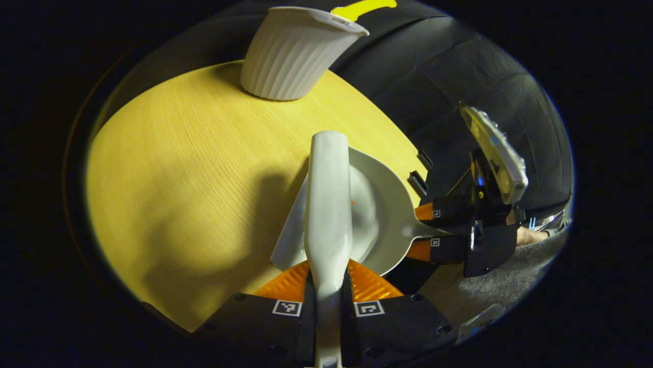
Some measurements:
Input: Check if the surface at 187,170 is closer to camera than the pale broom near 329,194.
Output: No.
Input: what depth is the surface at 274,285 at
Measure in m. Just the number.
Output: 0.090
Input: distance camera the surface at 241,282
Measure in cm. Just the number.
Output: 16.2
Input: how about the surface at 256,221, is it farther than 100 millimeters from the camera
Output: Yes.
